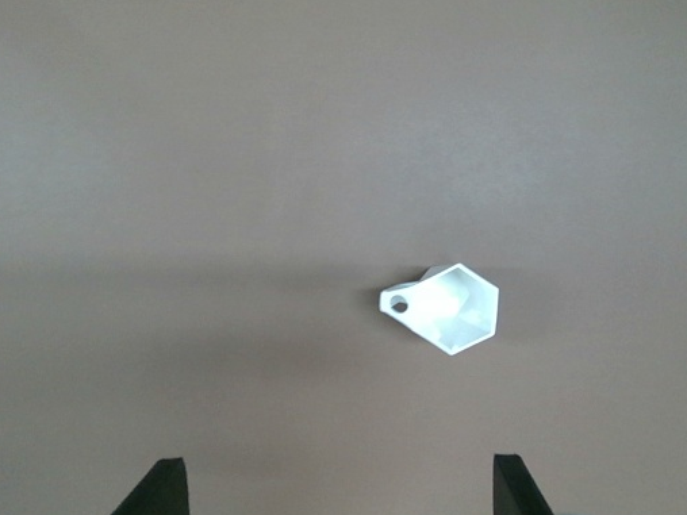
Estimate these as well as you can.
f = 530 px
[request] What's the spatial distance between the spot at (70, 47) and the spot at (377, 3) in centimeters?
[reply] About 33.6 cm.
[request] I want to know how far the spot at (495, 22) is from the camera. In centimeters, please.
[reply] About 54.8 cm.
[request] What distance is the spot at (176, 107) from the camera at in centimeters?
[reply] About 58.7 cm.
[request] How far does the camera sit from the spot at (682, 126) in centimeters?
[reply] About 54.2 cm.
